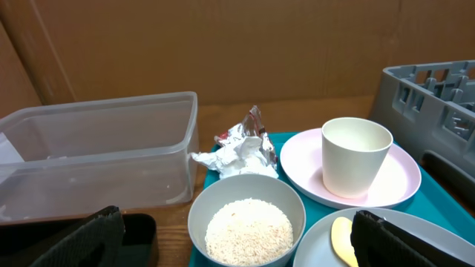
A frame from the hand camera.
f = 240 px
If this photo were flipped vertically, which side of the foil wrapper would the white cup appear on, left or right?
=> right
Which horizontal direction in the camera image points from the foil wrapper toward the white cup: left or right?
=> right
